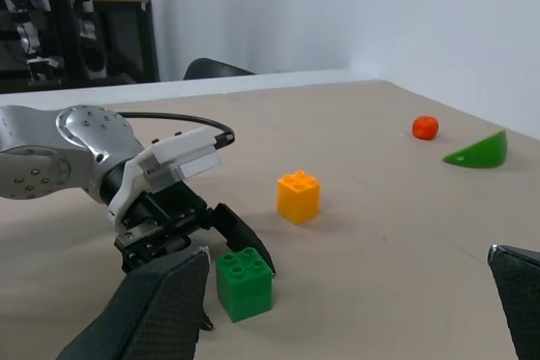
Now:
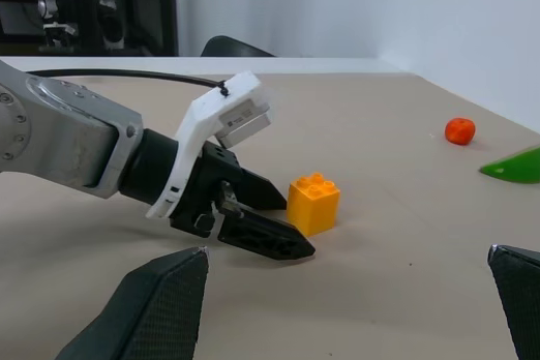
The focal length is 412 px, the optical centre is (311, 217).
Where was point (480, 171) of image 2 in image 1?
[443, 160]
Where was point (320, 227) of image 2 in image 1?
[305, 215]
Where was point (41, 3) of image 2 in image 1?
[24, 40]
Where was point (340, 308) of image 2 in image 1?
[327, 276]
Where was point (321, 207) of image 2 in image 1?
[305, 198]
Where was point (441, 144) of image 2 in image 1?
[408, 140]
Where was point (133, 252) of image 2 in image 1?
hidden
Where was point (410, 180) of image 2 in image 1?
[381, 173]
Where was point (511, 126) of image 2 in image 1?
[472, 120]
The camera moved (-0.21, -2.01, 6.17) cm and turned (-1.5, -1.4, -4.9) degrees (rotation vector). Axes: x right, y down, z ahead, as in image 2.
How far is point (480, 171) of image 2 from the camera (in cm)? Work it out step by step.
Same point in image 1: (443, 160)
Lens distortion: small
Corrected for the turn = (443, 160) rotated by (1.5, 1.4, 4.9) degrees = (460, 161)
Shift in x = 460 - 480 = -20 px
Pixels from centre = 460 - 311 = 149 px
Depth = (focal length × move right - pixels from centre × move ahead) / shift = (412 × (-0.21) - 149 × 6.17) / (-20) = (-86.52 - 919.33) / (-20) = -1005.85 / (-20) = 50.3 cm
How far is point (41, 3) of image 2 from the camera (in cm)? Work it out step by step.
Same point in image 1: (24, 40)
Lens distortion: too large to triangulate
Estimated depth ≈ 130.9 cm
